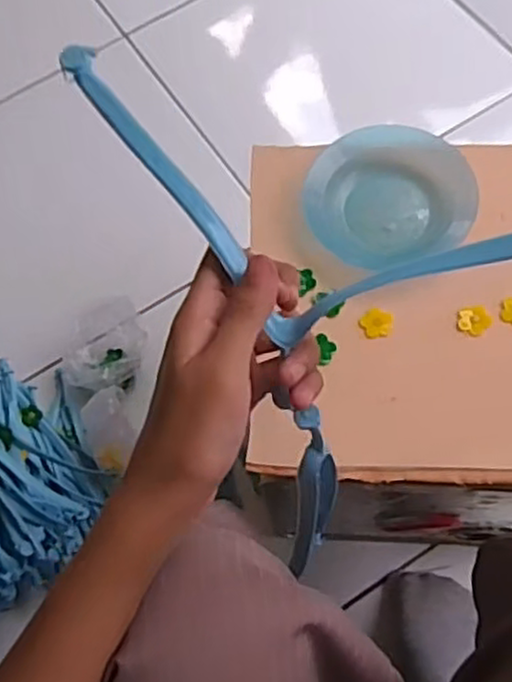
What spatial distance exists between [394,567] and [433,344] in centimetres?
27.1

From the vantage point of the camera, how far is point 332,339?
20.83 inches

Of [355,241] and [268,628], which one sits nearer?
[268,628]

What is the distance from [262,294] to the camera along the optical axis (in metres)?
0.289

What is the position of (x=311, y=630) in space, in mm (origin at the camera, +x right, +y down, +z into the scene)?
(25, 128, 308)

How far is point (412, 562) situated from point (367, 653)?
37.3cm

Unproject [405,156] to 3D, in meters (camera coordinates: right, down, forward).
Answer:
(0.113, -0.139, 0.551)

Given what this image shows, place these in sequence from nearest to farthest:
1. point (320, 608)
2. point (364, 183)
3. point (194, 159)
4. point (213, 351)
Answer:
point (213, 351), point (320, 608), point (364, 183), point (194, 159)

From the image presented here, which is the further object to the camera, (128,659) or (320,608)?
(320,608)

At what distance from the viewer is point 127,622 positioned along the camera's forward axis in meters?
0.292

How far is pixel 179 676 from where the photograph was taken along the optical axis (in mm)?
280

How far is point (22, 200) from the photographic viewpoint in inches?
36.78

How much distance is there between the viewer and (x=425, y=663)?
0.604m

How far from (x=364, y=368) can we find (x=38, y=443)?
366 millimetres

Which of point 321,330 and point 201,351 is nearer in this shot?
point 201,351

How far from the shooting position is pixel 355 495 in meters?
0.623

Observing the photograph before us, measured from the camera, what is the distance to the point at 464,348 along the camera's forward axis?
520 millimetres

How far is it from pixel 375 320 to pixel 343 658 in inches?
10.48

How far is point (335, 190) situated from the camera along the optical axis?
1.823 ft

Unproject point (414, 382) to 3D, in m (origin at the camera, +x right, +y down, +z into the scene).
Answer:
(0.116, 0.030, 0.522)

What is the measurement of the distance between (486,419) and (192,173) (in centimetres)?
67.4

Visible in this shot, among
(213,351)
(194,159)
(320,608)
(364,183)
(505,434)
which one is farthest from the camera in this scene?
(194,159)
